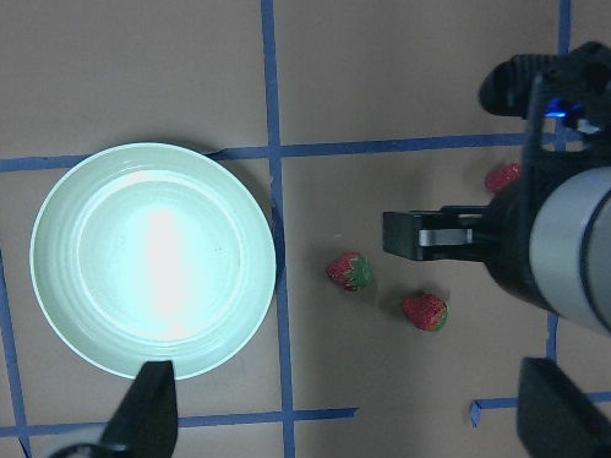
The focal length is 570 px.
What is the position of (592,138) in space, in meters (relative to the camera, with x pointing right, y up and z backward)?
(0.136, 0.043, -0.272)

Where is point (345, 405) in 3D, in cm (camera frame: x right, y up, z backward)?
(3.6, -16.0, -51.6)

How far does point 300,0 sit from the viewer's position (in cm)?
45.2

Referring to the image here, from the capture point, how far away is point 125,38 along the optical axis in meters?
0.453

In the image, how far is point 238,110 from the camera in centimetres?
46.6

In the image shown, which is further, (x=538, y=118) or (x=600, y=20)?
(x=600, y=20)

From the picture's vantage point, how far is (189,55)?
0.457 metres

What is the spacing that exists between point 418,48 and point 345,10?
6.5cm

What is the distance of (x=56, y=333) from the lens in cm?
49.5

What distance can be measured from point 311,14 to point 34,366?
14.99 inches

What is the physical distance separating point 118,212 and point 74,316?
0.314ft

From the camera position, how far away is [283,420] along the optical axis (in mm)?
516

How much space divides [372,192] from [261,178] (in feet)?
0.308

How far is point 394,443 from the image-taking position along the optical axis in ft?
1.719

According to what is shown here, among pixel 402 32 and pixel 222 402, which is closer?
pixel 402 32

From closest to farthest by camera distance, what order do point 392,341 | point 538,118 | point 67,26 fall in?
point 538,118
point 67,26
point 392,341

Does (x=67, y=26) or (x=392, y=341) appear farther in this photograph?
(x=392, y=341)

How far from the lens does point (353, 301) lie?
0.498 m

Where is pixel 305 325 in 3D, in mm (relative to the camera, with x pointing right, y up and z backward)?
(0, -84, -501)

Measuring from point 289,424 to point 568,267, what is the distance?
35.2 cm

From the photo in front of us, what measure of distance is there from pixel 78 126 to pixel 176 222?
0.359ft

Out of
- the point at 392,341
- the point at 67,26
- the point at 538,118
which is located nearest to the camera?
the point at 538,118

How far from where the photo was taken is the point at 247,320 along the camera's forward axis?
48.0 centimetres
